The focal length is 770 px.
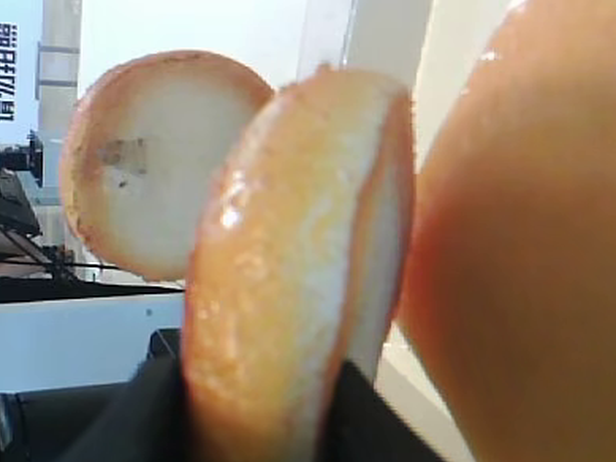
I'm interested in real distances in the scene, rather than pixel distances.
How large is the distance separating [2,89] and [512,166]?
3009 millimetres

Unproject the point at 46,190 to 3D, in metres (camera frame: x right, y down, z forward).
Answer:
(-0.432, -0.067, 1.254)

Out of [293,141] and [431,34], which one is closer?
[293,141]

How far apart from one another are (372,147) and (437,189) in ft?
0.232

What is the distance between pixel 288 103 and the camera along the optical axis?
0.110 meters

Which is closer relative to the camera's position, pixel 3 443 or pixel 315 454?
pixel 315 454

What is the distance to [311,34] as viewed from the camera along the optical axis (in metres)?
0.268

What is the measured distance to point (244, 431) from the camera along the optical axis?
0.097 metres

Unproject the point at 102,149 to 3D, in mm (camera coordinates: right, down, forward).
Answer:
(-78, -31, 289)

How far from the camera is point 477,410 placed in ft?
0.540

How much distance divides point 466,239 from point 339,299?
75 millimetres

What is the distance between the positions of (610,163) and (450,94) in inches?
4.56

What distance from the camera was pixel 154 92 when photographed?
0.290 m

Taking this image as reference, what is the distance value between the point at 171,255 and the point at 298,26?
11.6 cm

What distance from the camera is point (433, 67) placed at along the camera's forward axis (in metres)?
0.254

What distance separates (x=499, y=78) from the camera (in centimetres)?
15.7

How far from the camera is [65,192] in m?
0.291

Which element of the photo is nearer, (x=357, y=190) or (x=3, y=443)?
(x=357, y=190)

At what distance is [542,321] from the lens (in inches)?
5.88

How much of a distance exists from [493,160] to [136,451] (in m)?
0.099

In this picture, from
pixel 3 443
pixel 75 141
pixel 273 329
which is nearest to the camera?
pixel 273 329

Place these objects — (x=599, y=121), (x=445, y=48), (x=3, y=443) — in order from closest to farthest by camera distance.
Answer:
(x=599, y=121)
(x=445, y=48)
(x=3, y=443)

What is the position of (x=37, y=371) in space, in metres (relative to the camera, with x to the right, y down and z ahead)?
(-0.332, 0.172, 0.926)
